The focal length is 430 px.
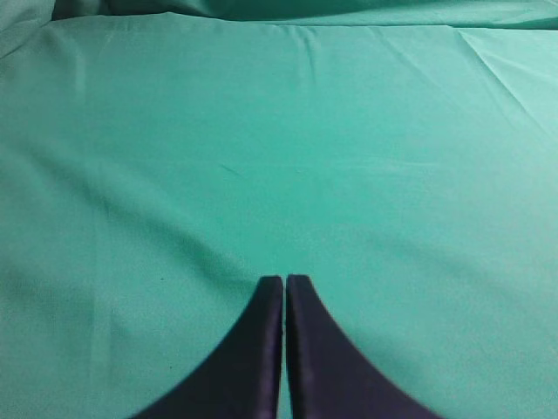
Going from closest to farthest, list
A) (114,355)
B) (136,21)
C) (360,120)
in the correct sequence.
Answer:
(114,355), (360,120), (136,21)

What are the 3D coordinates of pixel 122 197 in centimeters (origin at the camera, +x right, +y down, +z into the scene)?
(-11.1, 0.2, 30.5)

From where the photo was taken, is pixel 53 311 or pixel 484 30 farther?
pixel 484 30

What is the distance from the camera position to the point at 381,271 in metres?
0.28

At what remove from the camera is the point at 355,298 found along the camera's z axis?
0.26 m

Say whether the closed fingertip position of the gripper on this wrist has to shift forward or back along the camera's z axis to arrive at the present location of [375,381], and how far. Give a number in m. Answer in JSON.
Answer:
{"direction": "back", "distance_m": 0.050}

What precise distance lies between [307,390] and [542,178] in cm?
35.5

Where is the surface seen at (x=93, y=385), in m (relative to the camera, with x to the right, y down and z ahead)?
(-0.093, 0.096, 0.218)

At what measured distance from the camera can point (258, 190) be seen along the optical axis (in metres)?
0.32

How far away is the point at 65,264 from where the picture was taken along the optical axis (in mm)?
265

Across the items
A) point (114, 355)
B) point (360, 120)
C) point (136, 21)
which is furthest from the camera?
point (136, 21)

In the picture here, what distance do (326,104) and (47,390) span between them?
1.029 ft

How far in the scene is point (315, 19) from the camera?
21.88 inches

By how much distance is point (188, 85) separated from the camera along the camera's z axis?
0.42 m

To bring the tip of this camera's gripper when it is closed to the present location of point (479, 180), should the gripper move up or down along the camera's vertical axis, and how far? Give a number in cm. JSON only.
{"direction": "up", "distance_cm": 4.4}

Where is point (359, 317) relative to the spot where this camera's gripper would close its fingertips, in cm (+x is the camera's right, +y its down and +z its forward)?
(4.5, 4.0, 13.1)

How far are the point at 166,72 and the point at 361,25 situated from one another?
0.26 meters

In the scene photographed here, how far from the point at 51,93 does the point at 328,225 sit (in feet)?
0.93

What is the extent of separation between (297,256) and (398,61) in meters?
0.30

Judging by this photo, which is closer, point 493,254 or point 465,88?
point 493,254

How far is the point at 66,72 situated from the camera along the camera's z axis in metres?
0.43

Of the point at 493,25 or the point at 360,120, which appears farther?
the point at 493,25

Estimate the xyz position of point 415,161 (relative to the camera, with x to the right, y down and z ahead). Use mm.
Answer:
(113, -28, 356)

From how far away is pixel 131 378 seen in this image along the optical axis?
220mm

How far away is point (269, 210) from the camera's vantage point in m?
0.31

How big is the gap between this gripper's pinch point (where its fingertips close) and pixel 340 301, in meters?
0.15

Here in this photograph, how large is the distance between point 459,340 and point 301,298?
0.604 feet
